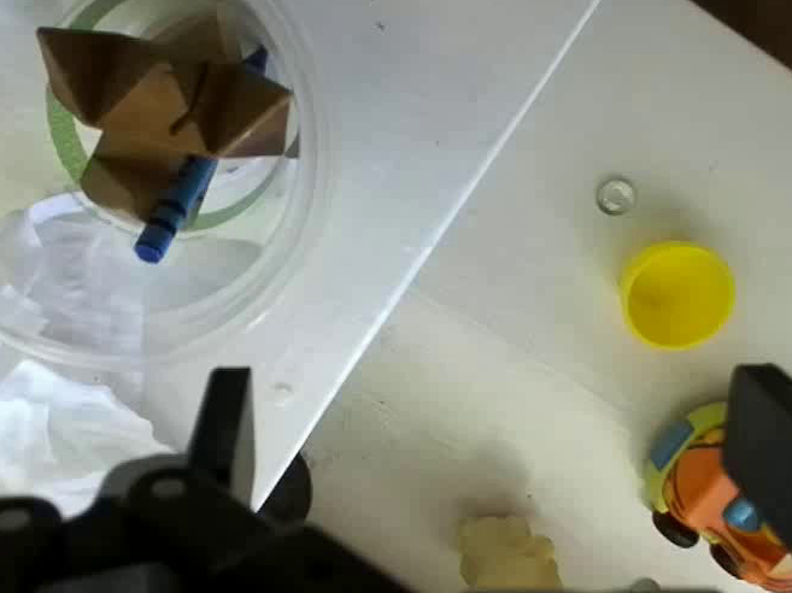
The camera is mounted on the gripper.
1. Could you tell me the width of the yellow cup?
6.3 cm
2. I want to know how far the crumpled white sheet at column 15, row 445 is from the yellow cup at column 676, row 298.
37.7 cm
3. Which would the camera see as farther away: the orange toy car or the blue crayon?
the orange toy car
4. Distance of the yellow cup from the lens?
51.6 cm
